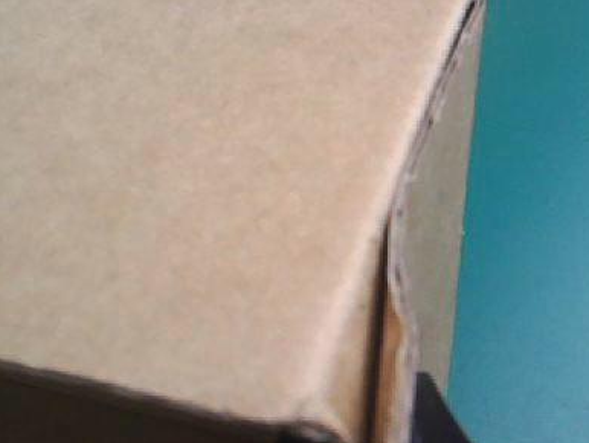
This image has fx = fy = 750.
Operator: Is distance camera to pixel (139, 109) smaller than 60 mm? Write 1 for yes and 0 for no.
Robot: 0
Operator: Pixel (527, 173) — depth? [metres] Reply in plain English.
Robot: From the lens, pixel (527, 173) is about 0.331 m away.
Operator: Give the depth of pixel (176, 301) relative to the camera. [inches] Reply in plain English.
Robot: The range from the camera to pixel (176, 301) is 3.6 in.
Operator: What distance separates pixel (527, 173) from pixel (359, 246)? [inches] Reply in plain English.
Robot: Going straight from pixel (527, 173) to pixel (359, 246) covers 10.0 in.
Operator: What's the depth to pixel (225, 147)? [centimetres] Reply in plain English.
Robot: The z-distance from the camera to pixel (225, 147) is 11.0 cm.
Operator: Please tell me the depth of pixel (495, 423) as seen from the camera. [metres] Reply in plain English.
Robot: Pixel (495, 423) is at a depth of 0.264 m.
